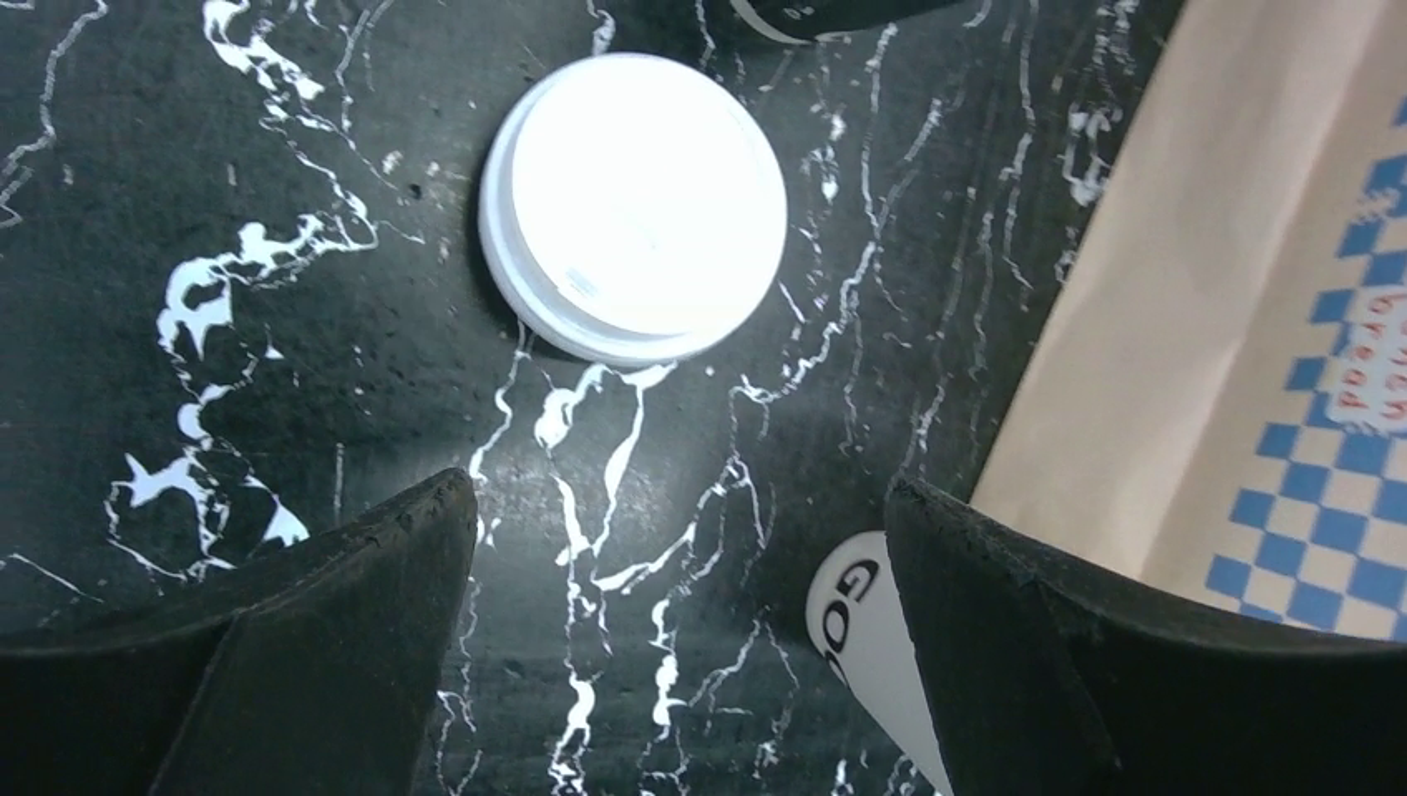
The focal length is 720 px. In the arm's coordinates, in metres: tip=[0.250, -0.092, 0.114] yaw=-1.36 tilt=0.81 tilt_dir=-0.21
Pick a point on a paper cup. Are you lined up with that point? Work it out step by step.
Paper cup: pixel (856, 629)
Going straight down, the gripper lands at: (562, 413)
Offset right in the image ≈ 0.097 m
Offset up in the image ≈ -0.080 m
Image right, in the arm's axes = (cos(yaw), sin(yaw)) = (cos(-1.36), sin(-1.36)) = (0.209, -0.978)
Image up, in the arm's axes = (-sin(yaw), cos(yaw)) = (0.978, 0.209)
Move = offset right · image right + offset up · image up = 0.097 · (0.209, -0.978) + (-0.080) · (0.978, 0.209) = (-0.058, -0.112) m
New position = tip + move = (0.250, -0.092) + (-0.058, -0.112) = (0.192, -0.204) m
Length of the move = √((-0.058)² + (-0.112)²) = 0.126 m
Lined up (within 0.02 m)? 0.126 ≥ 0.02, so no
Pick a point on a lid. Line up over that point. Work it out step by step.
Lid: pixel (647, 174)
Going straight down, the gripper lands at: (562, 413)
Offset right in the image ≈ 0.017 m
Offset up in the image ≈ 0.073 m
Image right, in the arm's axes = (cos(yaw), sin(yaw)) = (cos(-1.36), sin(-1.36)) = (0.209, -0.978)
Image up, in the arm's axes = (-sin(yaw), cos(yaw)) = (0.978, 0.209)
Move = offset right · image right + offset up · image up = 0.017 · (0.209, -0.978) + 0.073 · (0.978, 0.209) = (0.075, -0.001) m
New position = tip + move = (0.250, -0.092) + (0.075, -0.001) = (0.325, -0.093) m
Length of the move = √(0.075² + (-0.001)²) = 0.075 m
Lined up already (within 0.02 m)? 0.075 ≥ 0.02, so no
